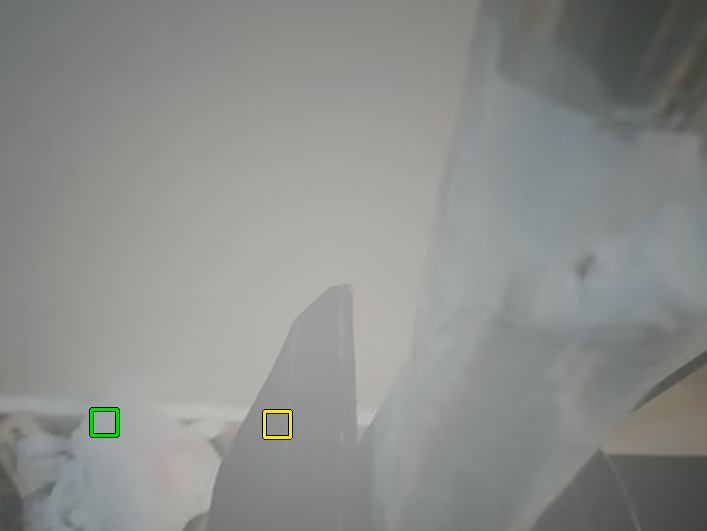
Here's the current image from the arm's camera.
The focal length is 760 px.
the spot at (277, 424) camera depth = 7 centimetres
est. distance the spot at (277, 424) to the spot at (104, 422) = 78 centimetres
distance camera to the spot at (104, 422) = 80 centimetres
